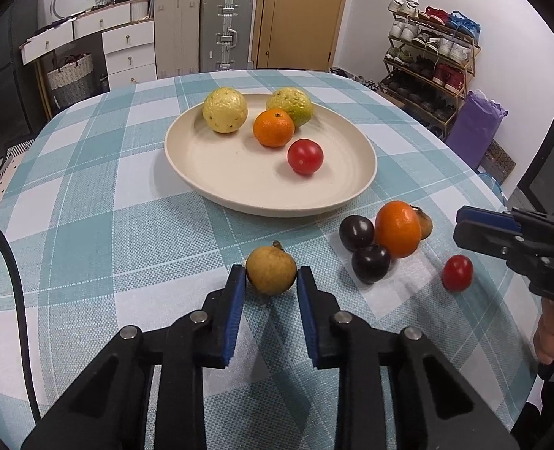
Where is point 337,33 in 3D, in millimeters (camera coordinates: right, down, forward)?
(734, -2207, 1965)

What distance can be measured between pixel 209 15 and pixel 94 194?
5.436ft

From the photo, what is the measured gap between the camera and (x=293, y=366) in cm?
13.0

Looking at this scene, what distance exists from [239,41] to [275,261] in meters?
1.767

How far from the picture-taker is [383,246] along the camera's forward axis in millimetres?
168

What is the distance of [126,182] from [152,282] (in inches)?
4.75

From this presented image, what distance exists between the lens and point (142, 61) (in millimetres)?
1161

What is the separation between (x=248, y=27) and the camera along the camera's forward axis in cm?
119.6

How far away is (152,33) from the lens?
1013mm

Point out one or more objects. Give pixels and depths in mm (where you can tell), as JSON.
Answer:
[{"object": "brown round fruit", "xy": [271, 276], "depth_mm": 133}, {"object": "loose red tomato", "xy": [457, 273]}, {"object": "cream plate", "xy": [239, 186], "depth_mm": 216}, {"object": "shoe rack", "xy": [429, 57], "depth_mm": 1241}]

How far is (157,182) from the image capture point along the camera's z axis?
0.210 metres

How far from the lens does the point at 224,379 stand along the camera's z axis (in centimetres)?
11.9

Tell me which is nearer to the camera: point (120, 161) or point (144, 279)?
point (144, 279)

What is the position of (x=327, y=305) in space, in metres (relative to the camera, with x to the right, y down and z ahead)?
(0.020, 0.032, 0.089)

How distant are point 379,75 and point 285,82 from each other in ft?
7.106

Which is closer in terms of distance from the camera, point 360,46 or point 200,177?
point 200,177

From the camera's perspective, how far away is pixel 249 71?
0.476 meters

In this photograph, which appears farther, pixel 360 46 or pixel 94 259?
pixel 360 46
